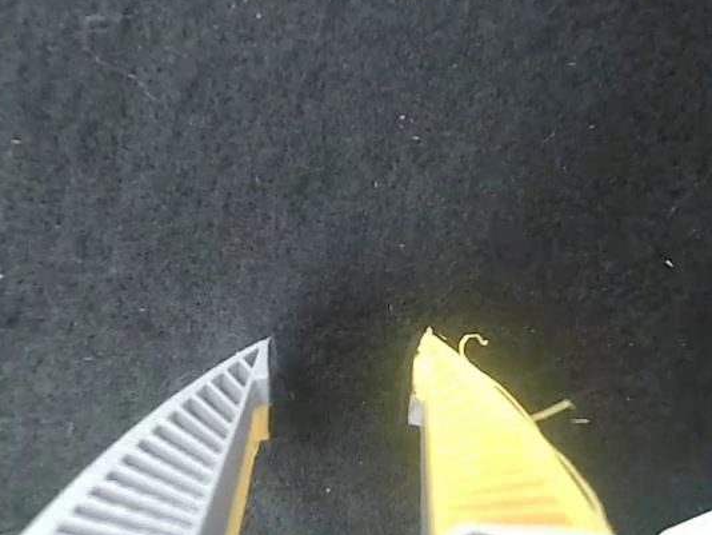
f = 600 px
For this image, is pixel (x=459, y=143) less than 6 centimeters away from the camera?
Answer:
no
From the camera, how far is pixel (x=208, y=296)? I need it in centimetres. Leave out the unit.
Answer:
12.8
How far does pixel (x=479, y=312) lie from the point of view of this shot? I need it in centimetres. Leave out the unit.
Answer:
13.3
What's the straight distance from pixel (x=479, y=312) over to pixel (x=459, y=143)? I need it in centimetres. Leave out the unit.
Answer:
3.6
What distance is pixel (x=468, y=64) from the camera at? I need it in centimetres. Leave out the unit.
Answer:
12.5
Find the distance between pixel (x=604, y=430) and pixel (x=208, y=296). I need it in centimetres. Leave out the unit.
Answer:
9.3
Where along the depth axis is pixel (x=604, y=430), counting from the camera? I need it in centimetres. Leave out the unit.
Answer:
13.9
